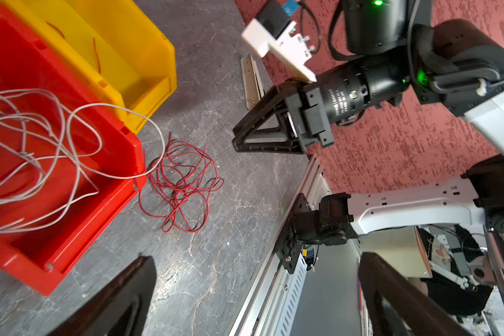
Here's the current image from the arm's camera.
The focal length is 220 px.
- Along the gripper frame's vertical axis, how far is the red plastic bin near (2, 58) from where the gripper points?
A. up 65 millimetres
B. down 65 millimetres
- A
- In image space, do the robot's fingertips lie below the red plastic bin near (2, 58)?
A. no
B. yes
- B
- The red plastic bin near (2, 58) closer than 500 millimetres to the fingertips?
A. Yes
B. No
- A
